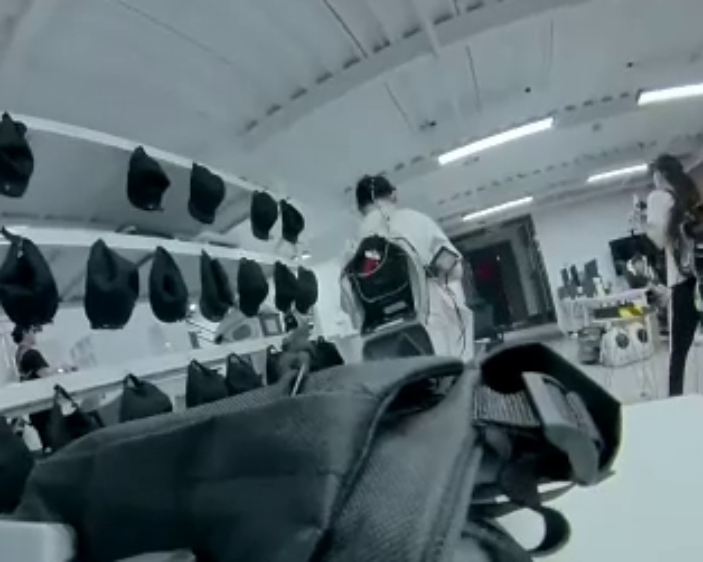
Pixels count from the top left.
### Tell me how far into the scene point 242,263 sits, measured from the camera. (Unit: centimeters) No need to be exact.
~147 cm

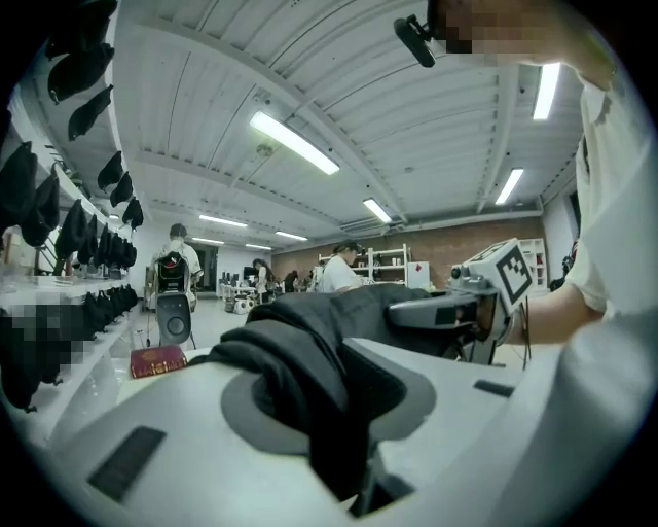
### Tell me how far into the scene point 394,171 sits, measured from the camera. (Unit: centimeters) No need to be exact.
~226 cm

